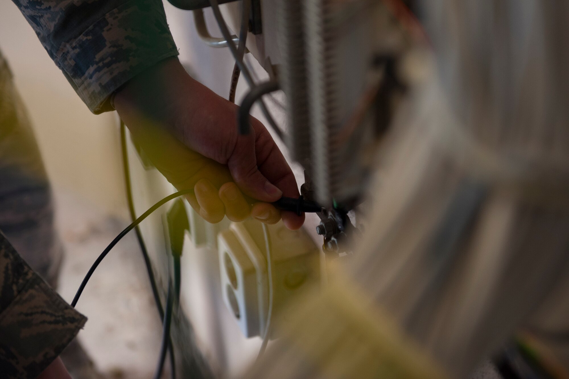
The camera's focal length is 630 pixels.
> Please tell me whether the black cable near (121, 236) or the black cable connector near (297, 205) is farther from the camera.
The black cable, by depth.
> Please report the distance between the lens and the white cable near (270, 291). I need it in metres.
I'd estimate 0.592 m.
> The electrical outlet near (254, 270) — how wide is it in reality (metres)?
Something like 0.094 m.
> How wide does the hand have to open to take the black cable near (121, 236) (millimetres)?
About 5 mm, judging by the image.
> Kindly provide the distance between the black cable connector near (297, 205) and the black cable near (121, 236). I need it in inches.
The distance is about 7.5 in.
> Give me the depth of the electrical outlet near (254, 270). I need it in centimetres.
60.6 cm from the camera.
